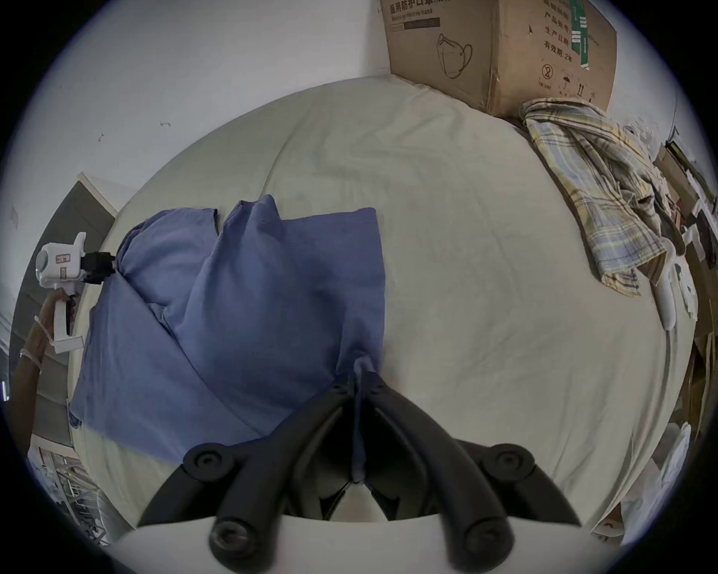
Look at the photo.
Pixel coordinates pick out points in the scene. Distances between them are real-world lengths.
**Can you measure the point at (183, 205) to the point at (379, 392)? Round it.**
40 centimeters

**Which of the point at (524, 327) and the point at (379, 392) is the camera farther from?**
The point at (524, 327)

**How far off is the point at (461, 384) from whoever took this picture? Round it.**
11 centimeters

